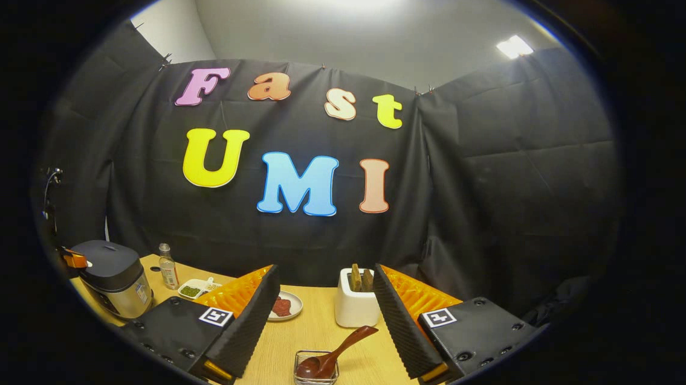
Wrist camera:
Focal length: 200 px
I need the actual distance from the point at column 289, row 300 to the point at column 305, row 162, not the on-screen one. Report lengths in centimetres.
69.7 centimeters
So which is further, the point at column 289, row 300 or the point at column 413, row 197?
The point at column 413, row 197
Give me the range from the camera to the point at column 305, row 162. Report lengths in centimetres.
92.5 centimeters
